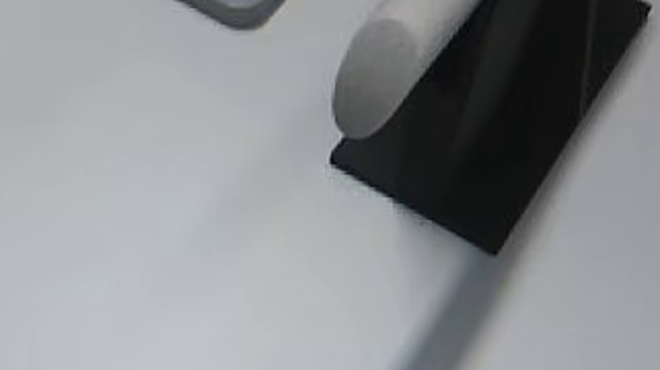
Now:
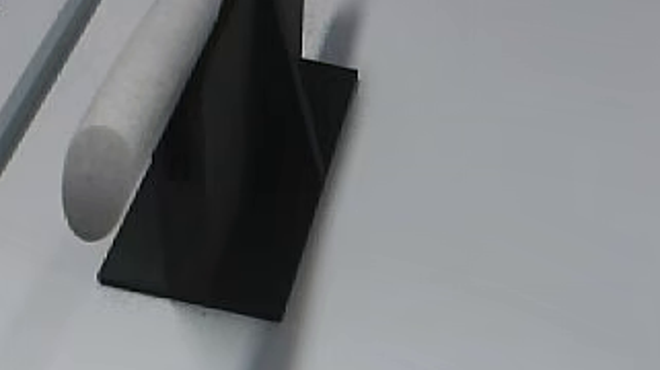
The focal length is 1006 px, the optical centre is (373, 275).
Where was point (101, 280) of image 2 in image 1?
[332, 160]
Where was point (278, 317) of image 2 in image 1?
[494, 250]
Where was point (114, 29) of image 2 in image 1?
out of view
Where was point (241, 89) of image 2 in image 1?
[535, 3]
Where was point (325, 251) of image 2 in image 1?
[563, 193]
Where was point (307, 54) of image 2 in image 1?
out of view
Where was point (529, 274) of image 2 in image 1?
out of view
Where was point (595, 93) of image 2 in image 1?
out of view
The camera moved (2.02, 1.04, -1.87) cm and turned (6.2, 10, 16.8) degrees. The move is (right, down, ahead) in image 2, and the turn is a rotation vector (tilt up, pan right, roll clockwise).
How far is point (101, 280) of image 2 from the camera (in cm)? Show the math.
Same point in image 1: (332, 160)
Lens distortion: small
Without the rotation = (332, 160) rotated by (-6.2, -10, -16.8) degrees = (140, 310)
Parallax in x = 140 − 101 = 39 px
Pixels from centre = 140 − 373 = -233 px
Depth = (focal length × move right − pixels from centre × move ahead) / parallax = (1006 × 2.02 − (-233) × (-1.87)) / 39 = (2032.12 − 435.71) / 39 = 1596.41 / 39 = 40.9 cm
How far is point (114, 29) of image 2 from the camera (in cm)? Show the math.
Same point in image 1: out of view, so can't triangulate
Depth by eye ≈ 51.2 cm
